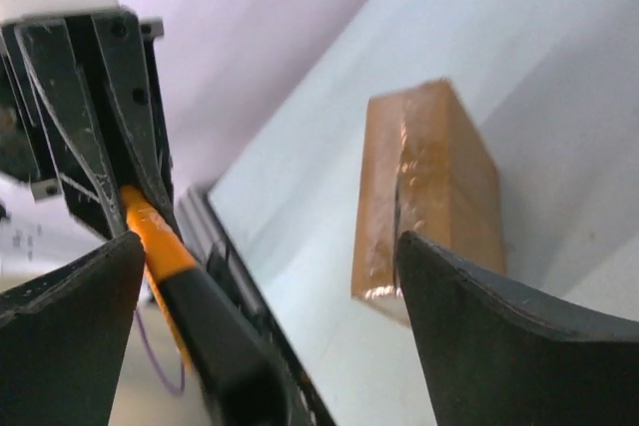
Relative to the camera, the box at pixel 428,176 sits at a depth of 13.4 in.
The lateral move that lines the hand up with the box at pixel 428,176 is 4.9 in to the right.
